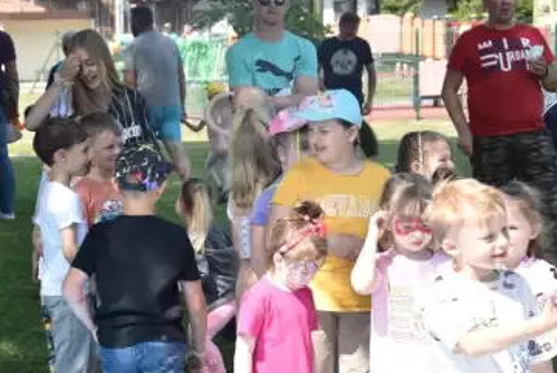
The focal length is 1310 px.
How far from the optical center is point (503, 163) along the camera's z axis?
30.0ft

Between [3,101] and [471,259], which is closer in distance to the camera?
[471,259]

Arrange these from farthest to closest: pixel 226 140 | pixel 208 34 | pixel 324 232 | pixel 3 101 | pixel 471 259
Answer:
pixel 208 34 > pixel 3 101 > pixel 226 140 > pixel 324 232 > pixel 471 259

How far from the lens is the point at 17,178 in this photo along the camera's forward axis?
16974mm

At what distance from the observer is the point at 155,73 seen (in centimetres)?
1092

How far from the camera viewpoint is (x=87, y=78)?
729 cm

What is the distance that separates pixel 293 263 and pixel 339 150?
2.23 ft

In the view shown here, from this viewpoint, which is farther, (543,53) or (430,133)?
(543,53)

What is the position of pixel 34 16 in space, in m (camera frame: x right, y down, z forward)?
(-13.13, -9.18, 70.08)

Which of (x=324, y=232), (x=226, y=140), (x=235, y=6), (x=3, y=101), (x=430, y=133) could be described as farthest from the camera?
(x=235, y=6)

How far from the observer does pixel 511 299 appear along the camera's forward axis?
3.95 metres

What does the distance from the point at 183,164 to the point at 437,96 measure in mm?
19638

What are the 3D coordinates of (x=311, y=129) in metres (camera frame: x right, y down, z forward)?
(0.13, -0.23, 5.25)

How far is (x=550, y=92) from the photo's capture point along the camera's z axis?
9.86 meters

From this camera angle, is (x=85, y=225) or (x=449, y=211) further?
(x=85, y=225)

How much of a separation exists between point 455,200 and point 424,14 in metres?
69.5

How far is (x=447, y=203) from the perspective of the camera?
3.96m

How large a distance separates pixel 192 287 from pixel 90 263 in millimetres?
397

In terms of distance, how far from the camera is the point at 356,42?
1708 cm

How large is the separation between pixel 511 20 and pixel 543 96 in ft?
2.71

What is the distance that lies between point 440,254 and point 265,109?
5.64 ft

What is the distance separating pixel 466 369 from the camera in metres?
3.96

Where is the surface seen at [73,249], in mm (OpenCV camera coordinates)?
(-915, 283, 5789)
